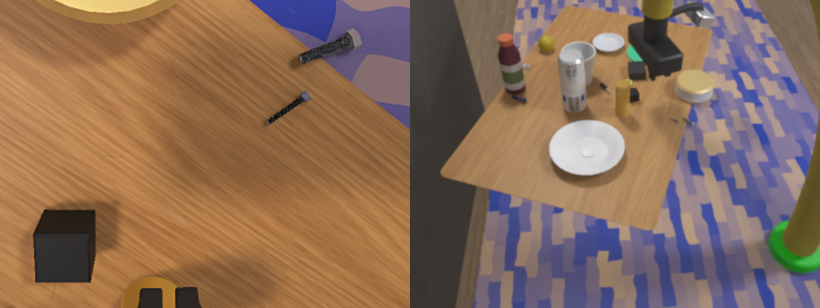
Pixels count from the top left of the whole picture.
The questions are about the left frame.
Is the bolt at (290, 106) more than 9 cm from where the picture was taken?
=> yes
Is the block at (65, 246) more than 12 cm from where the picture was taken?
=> yes
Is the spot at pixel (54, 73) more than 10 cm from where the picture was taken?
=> yes
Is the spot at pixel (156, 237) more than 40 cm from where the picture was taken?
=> no
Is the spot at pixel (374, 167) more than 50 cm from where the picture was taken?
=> no
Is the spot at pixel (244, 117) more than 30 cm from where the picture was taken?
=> no
